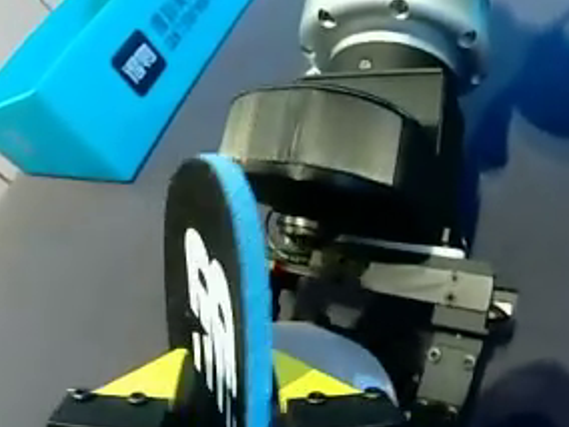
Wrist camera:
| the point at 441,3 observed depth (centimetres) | 15 |
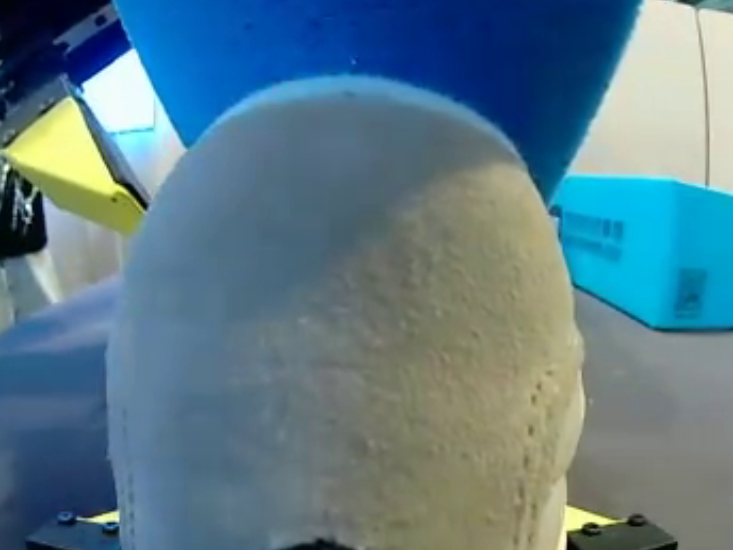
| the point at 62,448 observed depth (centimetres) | 17 |
